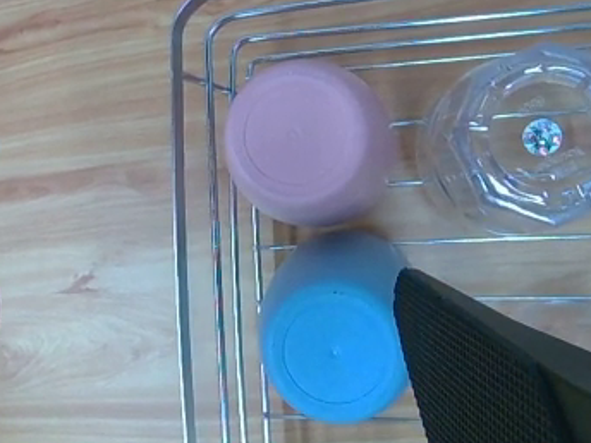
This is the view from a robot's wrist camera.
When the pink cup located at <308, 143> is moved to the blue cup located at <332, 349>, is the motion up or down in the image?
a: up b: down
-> b
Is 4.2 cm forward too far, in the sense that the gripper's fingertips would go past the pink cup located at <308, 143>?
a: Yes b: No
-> b
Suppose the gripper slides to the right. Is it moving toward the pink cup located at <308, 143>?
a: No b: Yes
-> b
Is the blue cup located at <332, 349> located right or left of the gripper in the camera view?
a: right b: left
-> a
